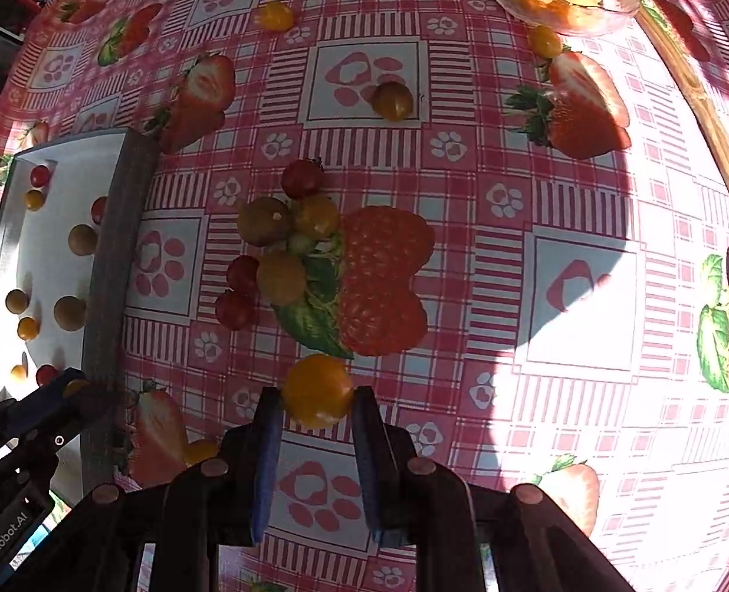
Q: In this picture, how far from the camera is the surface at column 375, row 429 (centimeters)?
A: 9.3
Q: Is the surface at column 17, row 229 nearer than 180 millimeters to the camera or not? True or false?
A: false
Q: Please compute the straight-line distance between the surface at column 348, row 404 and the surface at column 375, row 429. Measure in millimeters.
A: 19
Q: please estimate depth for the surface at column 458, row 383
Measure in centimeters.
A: 16.8
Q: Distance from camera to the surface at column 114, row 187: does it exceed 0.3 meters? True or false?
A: false
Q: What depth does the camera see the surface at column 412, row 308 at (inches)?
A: 6.9
